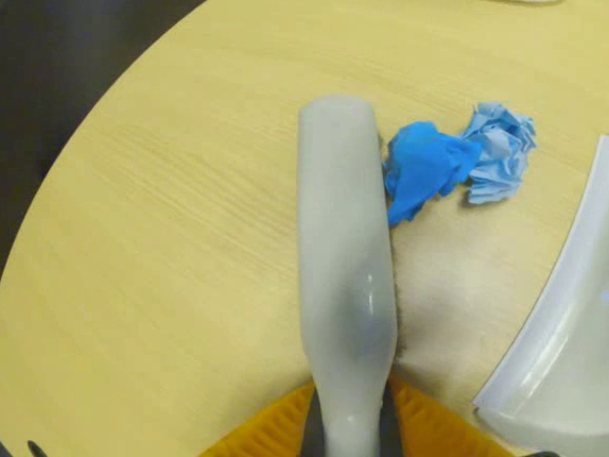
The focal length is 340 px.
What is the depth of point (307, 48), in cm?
20.4
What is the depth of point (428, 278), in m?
0.17
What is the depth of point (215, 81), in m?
0.20
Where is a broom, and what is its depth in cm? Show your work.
Location: (347, 270)
Edges: (304, 352), (395, 347)
Size in the image = sqrt((395 - 304)**2 + (352 - 347)**2) = 91 px
True size ~ 3.2 cm
Distance from the camera = focal length * true size / size in the image = 340 * 3.2 / 91 = 12.0 cm
